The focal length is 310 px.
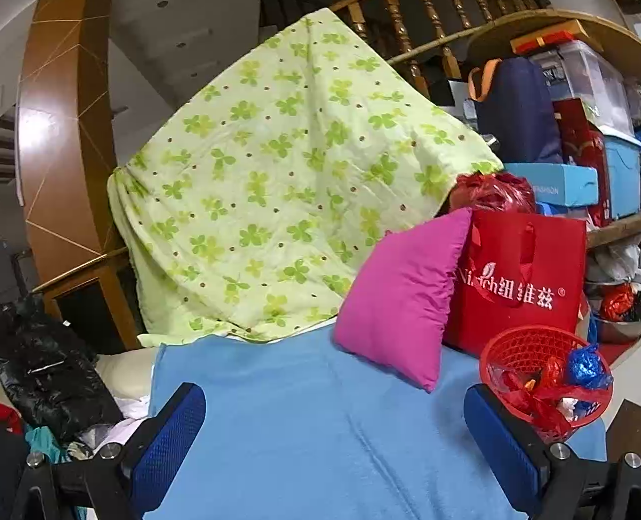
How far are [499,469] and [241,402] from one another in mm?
701

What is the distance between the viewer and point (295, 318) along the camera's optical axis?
1.082m

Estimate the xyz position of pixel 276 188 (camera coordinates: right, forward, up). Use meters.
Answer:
(-0.177, 1.205, 0.289)

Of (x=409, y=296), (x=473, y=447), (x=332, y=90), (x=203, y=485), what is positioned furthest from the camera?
(x=332, y=90)

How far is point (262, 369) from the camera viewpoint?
785mm

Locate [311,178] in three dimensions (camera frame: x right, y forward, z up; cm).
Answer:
(-3.8, 121.2, 33.2)

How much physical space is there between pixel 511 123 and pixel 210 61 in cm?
374.7

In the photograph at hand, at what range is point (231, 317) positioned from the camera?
1.053 metres

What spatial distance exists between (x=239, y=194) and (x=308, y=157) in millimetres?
315

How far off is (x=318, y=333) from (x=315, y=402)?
14.10 inches

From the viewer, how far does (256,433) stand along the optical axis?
54.4cm

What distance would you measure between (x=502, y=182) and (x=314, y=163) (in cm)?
75.4

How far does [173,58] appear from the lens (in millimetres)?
2677

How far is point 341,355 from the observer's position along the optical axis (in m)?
0.765

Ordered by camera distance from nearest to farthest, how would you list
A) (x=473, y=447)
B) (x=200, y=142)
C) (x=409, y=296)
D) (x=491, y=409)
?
(x=491, y=409) < (x=473, y=447) < (x=409, y=296) < (x=200, y=142)

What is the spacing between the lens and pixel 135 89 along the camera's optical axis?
8.839 feet

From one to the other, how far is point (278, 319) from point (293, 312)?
60 millimetres

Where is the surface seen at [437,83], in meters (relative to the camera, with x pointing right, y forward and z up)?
(0.608, 1.367, 0.978)

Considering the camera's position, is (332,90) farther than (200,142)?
No

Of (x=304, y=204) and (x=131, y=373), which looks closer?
(x=131, y=373)

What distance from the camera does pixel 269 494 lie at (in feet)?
1.259

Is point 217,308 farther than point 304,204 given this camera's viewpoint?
No

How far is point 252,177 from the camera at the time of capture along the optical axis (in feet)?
3.895
